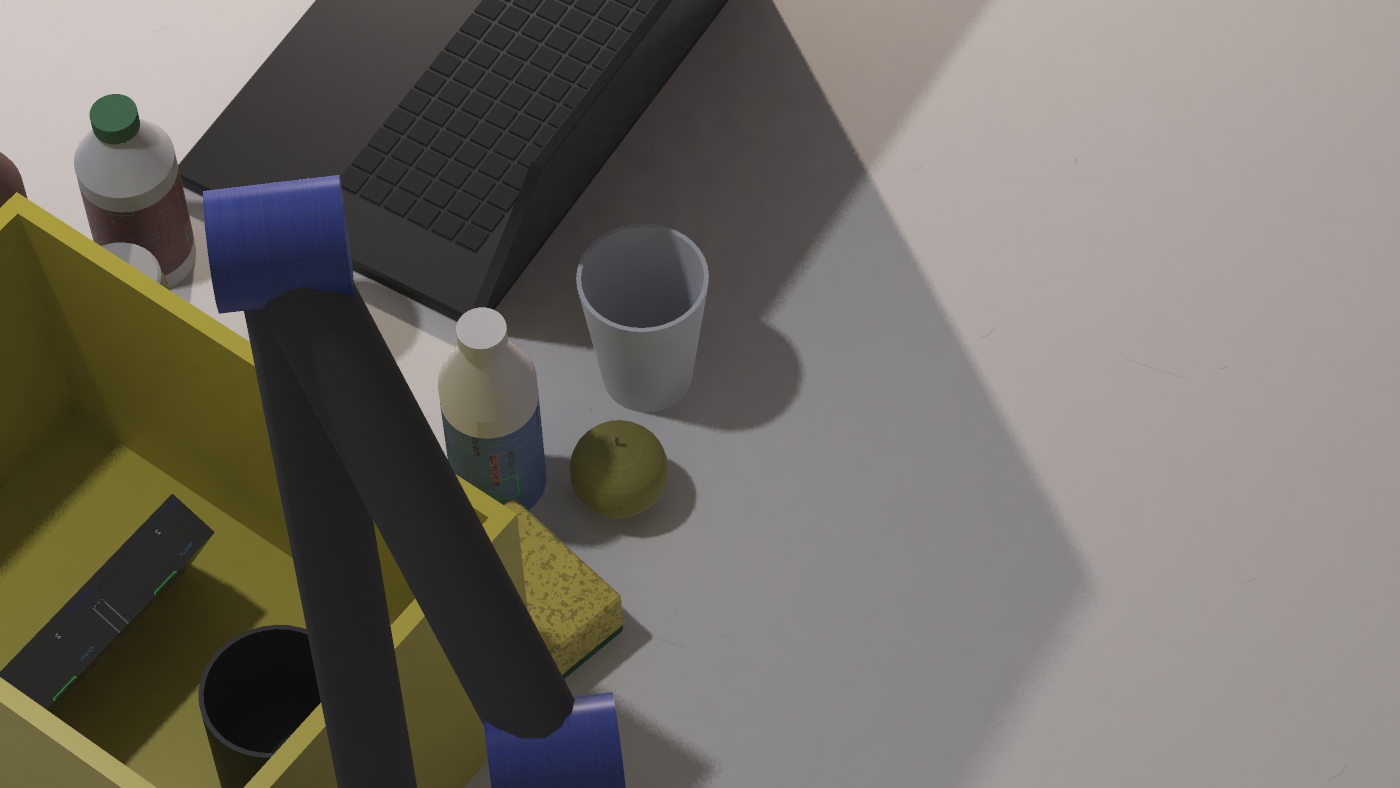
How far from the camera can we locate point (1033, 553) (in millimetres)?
2275

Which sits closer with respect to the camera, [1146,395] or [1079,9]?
[1146,395]

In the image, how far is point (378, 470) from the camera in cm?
155.3

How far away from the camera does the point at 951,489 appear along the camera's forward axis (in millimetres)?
2302

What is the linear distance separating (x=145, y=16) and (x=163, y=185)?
0.814ft

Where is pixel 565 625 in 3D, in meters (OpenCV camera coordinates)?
(-0.081, 0.140, 2.205)

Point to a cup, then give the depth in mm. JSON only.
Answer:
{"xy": [644, 296], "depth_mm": 2333}

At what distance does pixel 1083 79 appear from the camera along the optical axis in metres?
2.482

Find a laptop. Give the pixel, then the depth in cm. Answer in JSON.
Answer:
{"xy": [449, 125], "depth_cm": 245.2}

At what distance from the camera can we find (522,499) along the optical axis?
2.266m

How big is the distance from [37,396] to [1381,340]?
0.861 m

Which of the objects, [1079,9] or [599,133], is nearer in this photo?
[599,133]

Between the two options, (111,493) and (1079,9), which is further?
(1079,9)

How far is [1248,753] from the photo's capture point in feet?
7.204

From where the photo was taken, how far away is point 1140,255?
2.400 metres

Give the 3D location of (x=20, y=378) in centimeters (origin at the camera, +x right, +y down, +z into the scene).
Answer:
(-42.2, -1.0, 226.0)

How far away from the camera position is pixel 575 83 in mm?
2471

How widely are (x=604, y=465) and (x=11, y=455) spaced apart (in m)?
0.379

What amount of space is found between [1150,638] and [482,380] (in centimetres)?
44.2
